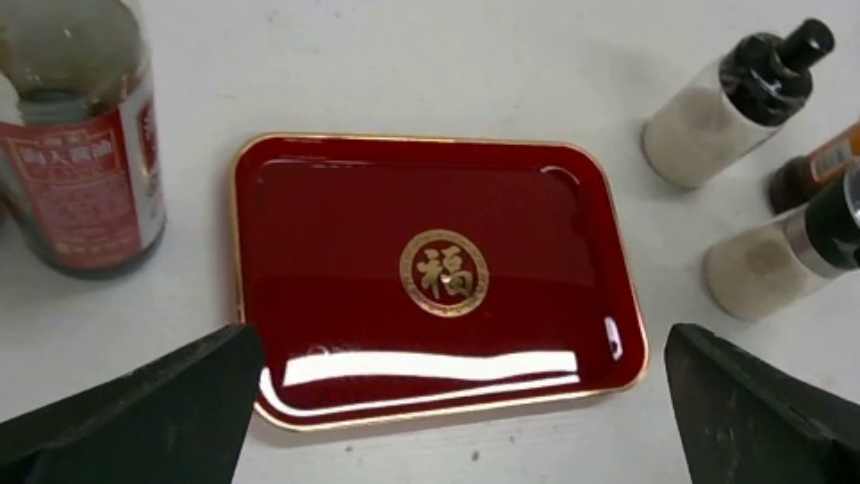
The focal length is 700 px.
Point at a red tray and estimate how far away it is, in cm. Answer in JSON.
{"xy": [421, 275], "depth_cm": 41.1}
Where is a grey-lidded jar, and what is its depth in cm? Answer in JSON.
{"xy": [768, 267], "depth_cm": 44.8}
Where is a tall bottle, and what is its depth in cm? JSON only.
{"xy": [38, 43], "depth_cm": 19.7}
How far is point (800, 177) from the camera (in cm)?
52.3
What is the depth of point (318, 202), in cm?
40.1
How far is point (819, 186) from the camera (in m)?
0.506
